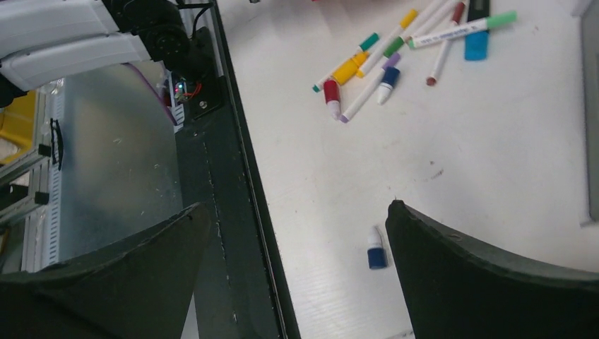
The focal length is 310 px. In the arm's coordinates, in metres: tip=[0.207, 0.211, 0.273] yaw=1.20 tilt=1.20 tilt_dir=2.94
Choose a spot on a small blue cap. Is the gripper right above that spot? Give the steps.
Small blue cap: at (376, 249)
Spot straight below the gripper: (379, 240)
Error right in the image ≈ -0.002 m
Error up in the image ≈ -0.011 m
Image right, in the arm's axes = (cos(yaw), sin(yaw)) = (cos(1.20), sin(1.20)) = (0.362, 0.932)
Image up, in the arm's axes = (-sin(yaw), cos(yaw)) = (-0.932, 0.362)
Move = error right × image right + error up × image up = -0.002 × (0.362, 0.932) + (-0.011) × (-0.932, 0.362) = (0.010, -0.006) m
Goal = tip + move = (0.207, 0.211) + (0.010, -0.006) = (0.217, 0.205) m
Distance to move = √(0.010² + (-0.006)²) = 0.012 m
Lined up (within 0.02 m)? 0.012 < 0.02, so yes
